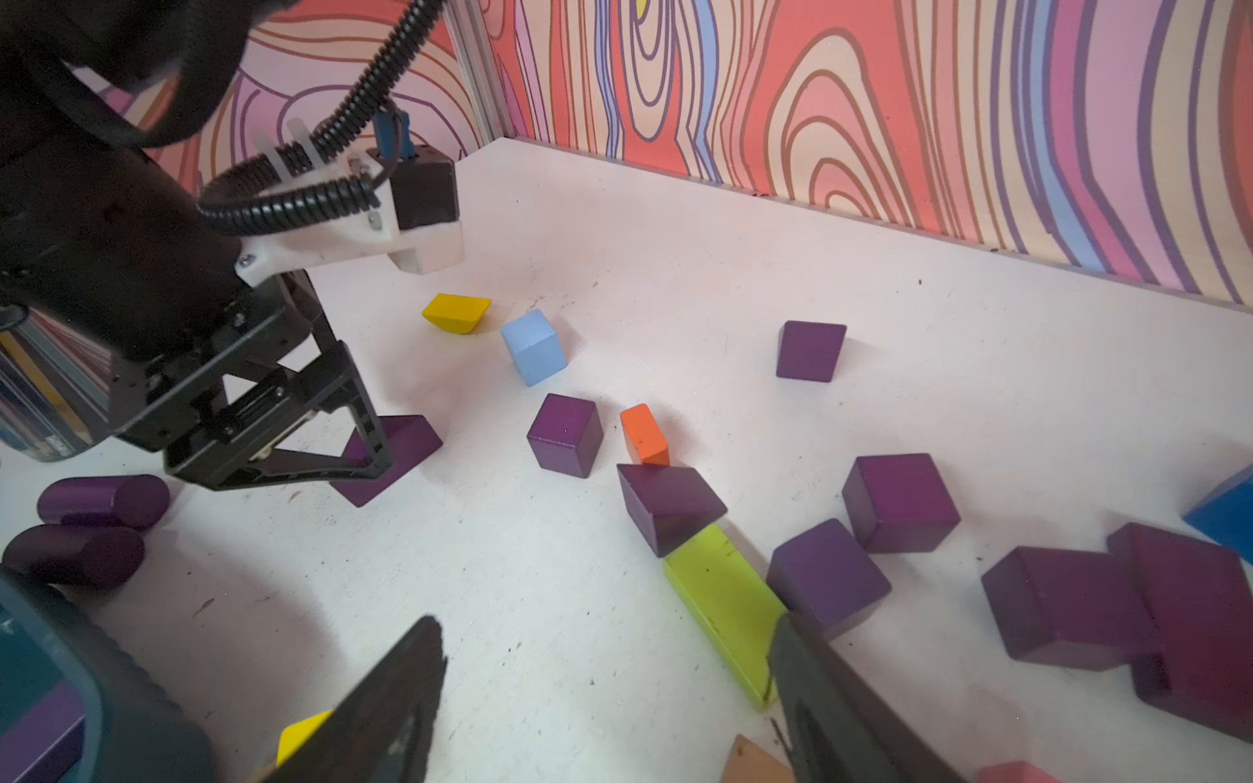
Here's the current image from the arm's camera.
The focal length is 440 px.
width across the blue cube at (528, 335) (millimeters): 32
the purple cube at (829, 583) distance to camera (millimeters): 164
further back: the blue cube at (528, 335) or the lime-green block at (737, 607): blue cube
